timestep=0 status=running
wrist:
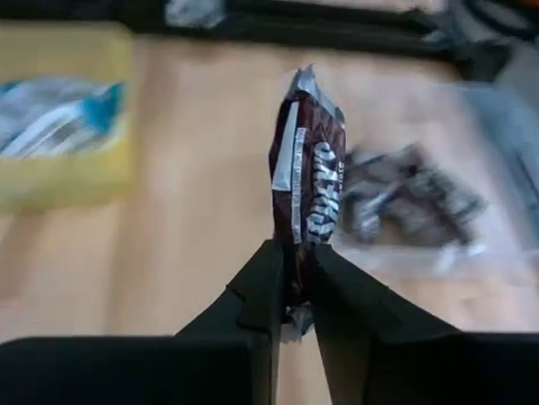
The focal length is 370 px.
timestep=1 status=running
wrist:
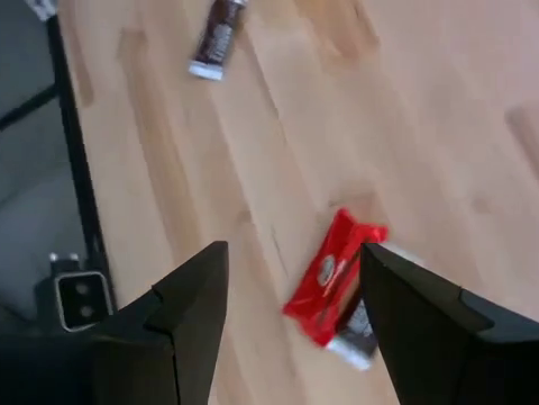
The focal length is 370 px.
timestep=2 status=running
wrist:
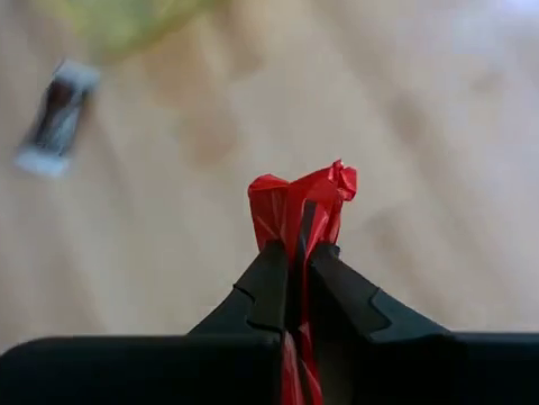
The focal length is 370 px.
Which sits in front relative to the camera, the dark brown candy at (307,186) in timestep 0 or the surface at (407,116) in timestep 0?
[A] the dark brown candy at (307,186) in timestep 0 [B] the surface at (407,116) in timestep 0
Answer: [A]
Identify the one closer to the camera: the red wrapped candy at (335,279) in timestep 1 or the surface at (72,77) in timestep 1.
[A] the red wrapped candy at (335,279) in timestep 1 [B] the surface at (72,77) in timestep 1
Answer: [A]
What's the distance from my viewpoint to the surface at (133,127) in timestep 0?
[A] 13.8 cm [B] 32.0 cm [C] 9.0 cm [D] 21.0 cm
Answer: [B]
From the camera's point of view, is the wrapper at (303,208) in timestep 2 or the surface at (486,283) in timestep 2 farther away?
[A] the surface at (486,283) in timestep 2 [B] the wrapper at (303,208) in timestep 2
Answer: [A]
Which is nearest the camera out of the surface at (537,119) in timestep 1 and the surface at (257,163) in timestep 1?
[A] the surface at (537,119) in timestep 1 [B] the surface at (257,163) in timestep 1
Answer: [A]
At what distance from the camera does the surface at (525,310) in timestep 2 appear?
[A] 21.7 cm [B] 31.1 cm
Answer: [A]
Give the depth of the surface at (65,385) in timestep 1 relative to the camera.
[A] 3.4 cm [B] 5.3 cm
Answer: [A]
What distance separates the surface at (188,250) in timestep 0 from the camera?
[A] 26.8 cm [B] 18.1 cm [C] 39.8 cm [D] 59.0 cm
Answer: [A]
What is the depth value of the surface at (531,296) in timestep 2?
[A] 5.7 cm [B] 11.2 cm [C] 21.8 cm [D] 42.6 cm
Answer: [C]
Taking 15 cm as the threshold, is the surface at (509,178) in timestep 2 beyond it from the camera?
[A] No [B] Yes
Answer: [B]
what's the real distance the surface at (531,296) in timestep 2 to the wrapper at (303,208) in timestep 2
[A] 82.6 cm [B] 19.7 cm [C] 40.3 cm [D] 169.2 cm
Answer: [B]
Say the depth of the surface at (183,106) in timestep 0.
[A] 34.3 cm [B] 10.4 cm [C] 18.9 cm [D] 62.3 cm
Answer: [A]
